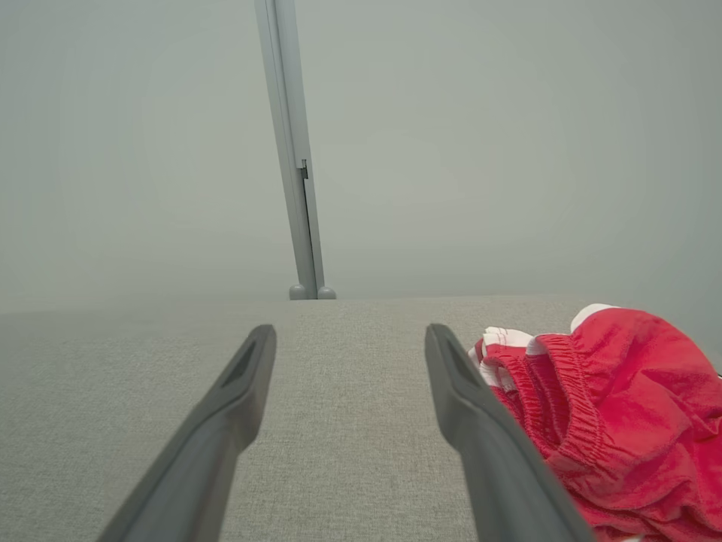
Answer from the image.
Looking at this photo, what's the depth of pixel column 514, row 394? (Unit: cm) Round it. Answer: About 27 cm.
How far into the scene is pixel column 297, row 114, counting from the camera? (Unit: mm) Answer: About 681 mm.
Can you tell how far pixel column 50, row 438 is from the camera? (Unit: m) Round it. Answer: About 0.28 m.
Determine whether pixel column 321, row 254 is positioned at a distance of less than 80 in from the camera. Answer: Yes.
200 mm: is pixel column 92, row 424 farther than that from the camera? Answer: Yes.
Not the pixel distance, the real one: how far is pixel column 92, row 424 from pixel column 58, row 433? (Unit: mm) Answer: About 27 mm.
